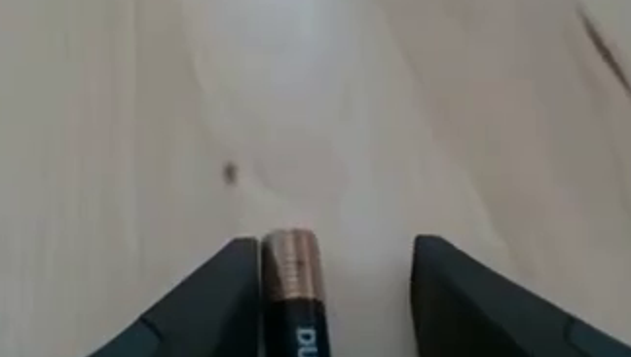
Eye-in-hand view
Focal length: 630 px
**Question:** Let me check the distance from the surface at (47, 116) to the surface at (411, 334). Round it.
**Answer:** 3 in

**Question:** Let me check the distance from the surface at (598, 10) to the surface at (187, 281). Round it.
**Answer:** 4 in

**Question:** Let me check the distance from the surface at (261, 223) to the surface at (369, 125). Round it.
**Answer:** 1 in

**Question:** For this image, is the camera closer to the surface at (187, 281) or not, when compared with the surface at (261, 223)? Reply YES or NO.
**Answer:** YES

